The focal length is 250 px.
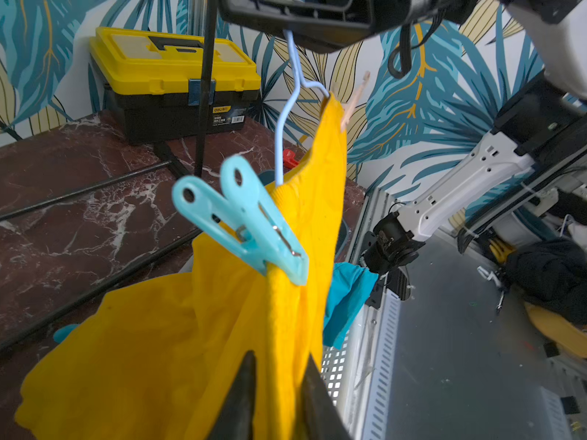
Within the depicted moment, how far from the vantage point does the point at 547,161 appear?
36.6 cm

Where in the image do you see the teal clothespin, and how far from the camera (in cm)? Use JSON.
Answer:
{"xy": [245, 220], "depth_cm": 7.9}

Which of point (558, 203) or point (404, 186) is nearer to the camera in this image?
point (404, 186)

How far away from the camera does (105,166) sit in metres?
0.499

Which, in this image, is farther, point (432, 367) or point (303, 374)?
point (432, 367)

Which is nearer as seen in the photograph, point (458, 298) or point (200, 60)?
point (200, 60)

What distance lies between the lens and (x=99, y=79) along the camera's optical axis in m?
0.574

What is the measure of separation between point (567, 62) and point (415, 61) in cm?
39.6

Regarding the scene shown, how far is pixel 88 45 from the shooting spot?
51.7 centimetres

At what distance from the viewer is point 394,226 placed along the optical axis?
495mm

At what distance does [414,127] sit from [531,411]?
2.076 feet

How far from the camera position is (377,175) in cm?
81.9

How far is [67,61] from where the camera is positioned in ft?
1.625

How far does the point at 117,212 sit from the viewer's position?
0.451 metres

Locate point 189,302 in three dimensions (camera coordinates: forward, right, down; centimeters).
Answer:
(26.1, -11.4, 8.4)

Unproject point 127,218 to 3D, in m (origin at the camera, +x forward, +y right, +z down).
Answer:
(0.451, -0.321, -0.002)

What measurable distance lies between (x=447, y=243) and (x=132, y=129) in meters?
0.898

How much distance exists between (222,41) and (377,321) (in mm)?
761
